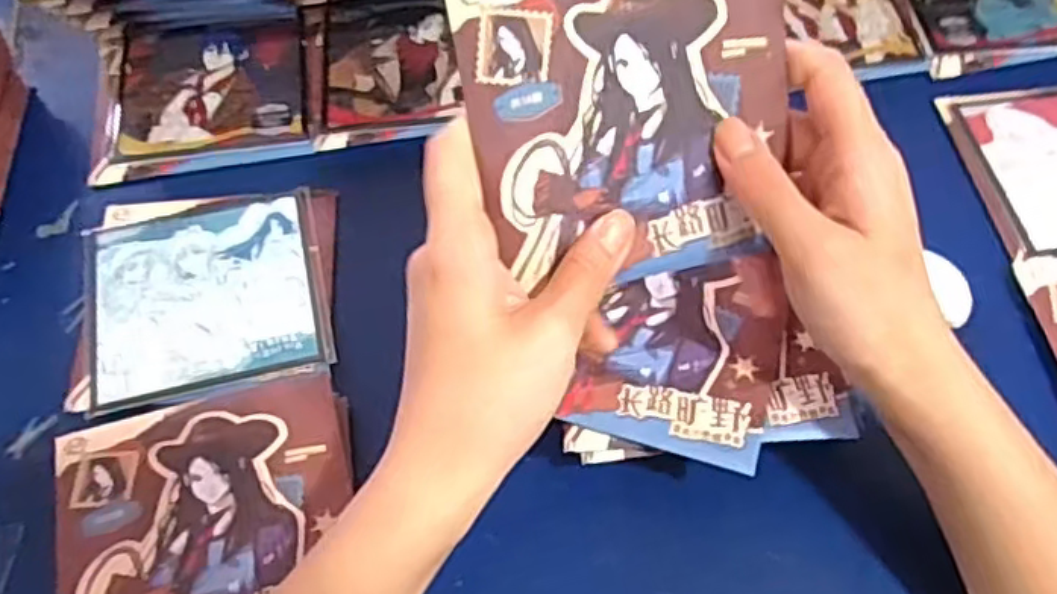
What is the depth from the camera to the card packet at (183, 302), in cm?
41.7
